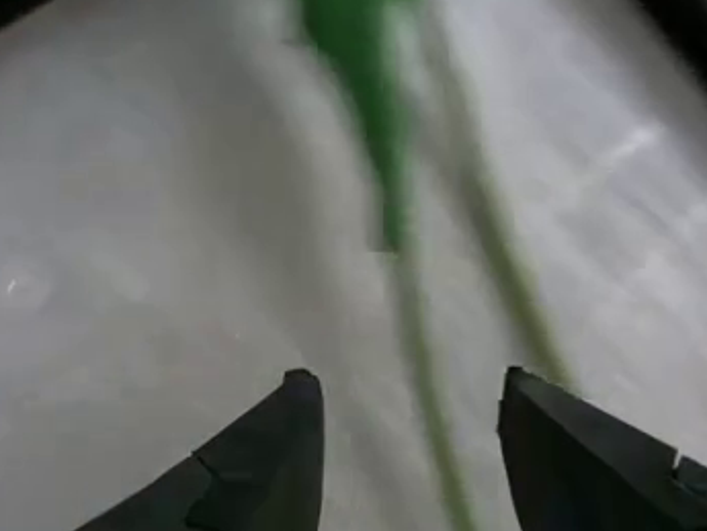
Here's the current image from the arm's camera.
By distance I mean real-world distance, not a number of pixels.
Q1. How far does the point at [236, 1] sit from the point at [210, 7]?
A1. 0.2 in

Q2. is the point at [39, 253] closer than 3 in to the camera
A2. Nope

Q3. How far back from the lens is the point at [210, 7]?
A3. 5.6 in

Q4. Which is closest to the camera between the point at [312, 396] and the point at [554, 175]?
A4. The point at [312, 396]

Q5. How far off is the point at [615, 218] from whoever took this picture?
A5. 5.8 in

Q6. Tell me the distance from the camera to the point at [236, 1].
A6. 5.7 in

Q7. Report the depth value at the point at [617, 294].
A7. 5.7 in

